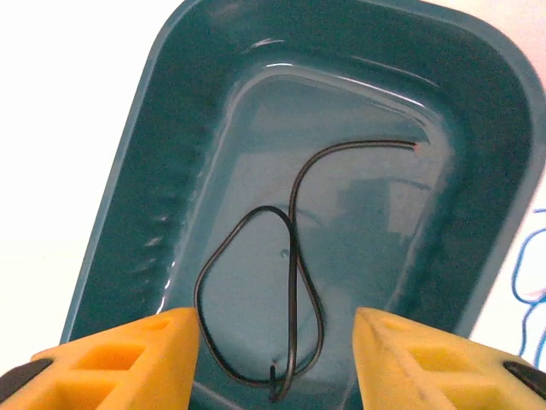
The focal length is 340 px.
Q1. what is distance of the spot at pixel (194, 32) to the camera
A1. about 156mm

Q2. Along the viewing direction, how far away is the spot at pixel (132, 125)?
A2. about 153mm

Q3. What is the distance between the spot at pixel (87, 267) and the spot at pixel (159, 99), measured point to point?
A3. about 89mm

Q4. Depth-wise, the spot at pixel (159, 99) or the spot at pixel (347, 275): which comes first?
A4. the spot at pixel (159, 99)

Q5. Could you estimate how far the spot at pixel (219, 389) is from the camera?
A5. about 214mm

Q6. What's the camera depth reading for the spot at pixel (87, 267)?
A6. about 162mm

